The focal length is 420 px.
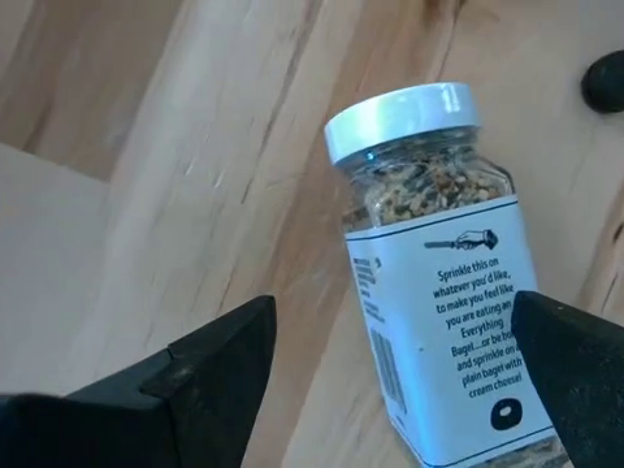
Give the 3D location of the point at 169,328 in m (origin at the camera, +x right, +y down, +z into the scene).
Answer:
(-0.045, 0.030, 0.139)

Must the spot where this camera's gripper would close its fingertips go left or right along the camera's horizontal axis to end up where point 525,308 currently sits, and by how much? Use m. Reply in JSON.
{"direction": "right", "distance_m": 0.030}

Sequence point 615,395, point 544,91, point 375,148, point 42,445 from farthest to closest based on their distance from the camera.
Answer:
1. point 544,91
2. point 375,148
3. point 615,395
4. point 42,445

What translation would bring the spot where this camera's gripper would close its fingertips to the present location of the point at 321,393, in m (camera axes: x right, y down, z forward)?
(-0.017, 0.033, 0.031)

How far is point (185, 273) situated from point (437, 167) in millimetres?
85

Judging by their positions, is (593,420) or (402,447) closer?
(593,420)

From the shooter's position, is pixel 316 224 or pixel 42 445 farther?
pixel 316 224

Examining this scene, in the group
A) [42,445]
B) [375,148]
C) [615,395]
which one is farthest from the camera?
[375,148]

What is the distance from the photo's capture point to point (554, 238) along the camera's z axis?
0.452 ft

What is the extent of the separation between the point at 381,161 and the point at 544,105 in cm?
7.3

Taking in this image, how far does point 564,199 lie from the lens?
13.8 cm

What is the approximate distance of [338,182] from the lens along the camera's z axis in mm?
138

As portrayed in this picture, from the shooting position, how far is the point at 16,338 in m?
0.14

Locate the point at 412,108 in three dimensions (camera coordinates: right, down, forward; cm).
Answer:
(2.5, -3.1, 10.3)

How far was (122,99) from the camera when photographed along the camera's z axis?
13.9 centimetres

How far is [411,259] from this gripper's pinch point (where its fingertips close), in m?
0.01

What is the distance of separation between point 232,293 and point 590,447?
0.341 ft

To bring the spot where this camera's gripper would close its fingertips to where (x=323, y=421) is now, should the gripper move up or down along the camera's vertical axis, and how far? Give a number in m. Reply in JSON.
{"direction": "down", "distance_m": 0.042}

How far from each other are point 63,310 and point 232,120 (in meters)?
0.08

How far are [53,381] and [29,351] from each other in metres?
0.01

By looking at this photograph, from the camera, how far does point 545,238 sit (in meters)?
0.14

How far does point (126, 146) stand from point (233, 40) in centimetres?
4.8

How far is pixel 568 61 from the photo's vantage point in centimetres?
13.7

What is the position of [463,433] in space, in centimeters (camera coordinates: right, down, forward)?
(3.8, 5.0, 10.1)

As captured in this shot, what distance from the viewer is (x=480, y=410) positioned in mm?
102

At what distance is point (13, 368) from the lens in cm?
14.0

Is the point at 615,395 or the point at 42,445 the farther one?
the point at 615,395
